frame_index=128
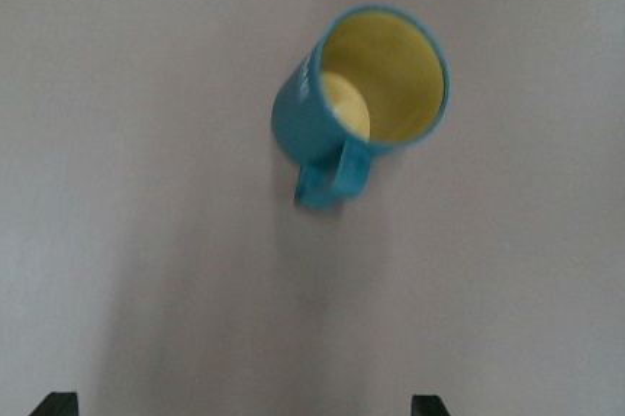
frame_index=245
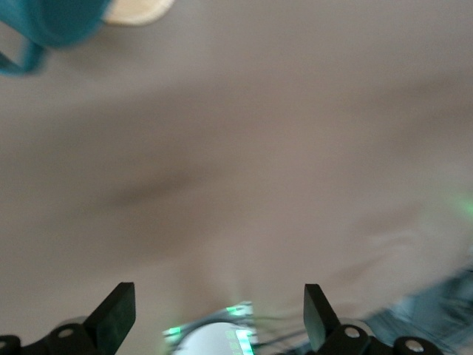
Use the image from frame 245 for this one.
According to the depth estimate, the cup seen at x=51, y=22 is 24 cm from the camera.
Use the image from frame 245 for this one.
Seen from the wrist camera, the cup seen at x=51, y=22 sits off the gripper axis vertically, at 19 cm up.
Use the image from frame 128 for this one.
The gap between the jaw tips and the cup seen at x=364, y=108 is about 25 cm.
